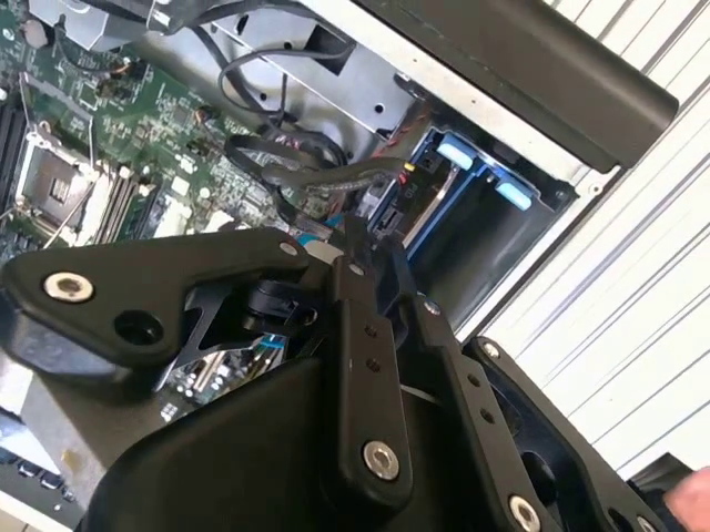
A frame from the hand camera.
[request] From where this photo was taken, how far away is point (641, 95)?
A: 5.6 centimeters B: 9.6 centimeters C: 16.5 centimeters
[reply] C
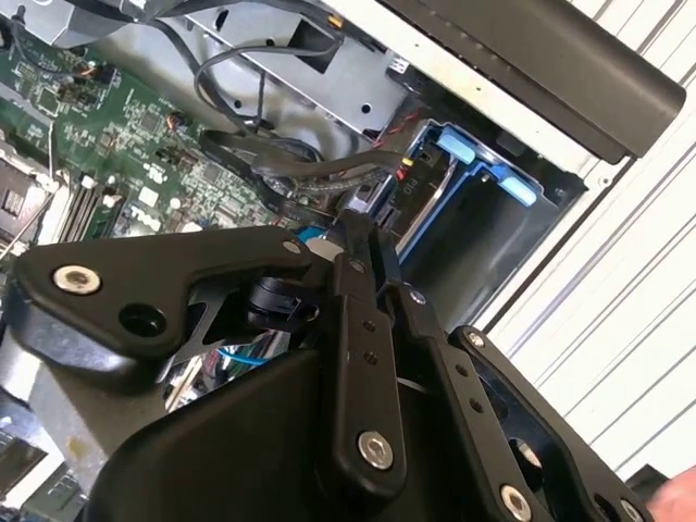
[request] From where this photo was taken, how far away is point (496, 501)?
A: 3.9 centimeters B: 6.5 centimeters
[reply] B
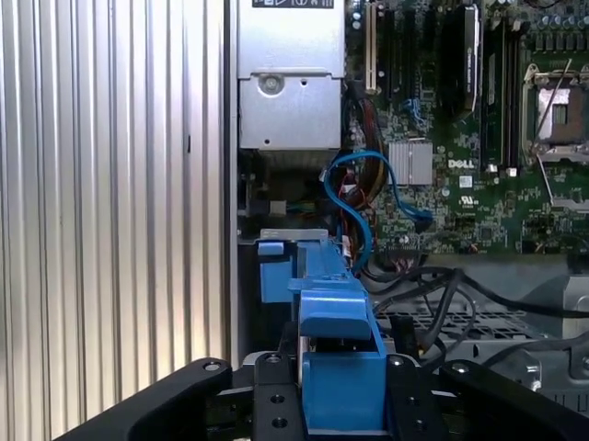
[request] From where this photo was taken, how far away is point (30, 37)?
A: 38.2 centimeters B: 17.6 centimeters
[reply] A
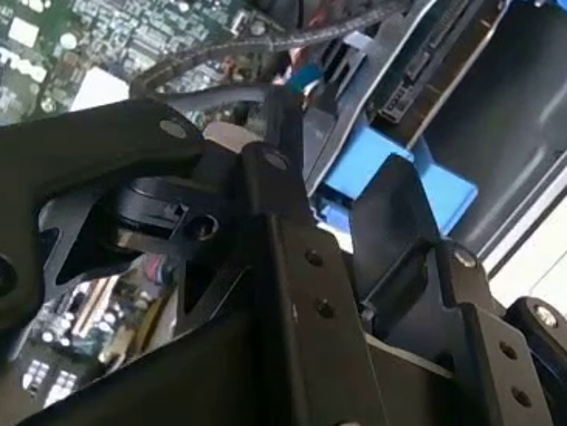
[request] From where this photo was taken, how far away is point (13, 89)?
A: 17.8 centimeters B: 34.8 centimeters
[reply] B
